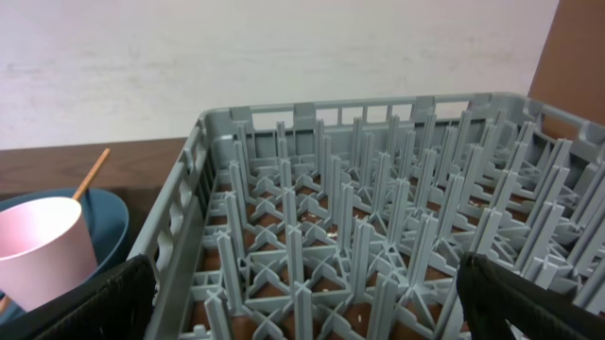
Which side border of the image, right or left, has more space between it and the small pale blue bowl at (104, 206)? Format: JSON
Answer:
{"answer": "right"}
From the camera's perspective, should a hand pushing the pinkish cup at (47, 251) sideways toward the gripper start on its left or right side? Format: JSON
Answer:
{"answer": "left"}
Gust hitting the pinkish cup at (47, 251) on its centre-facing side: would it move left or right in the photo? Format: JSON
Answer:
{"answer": "left"}
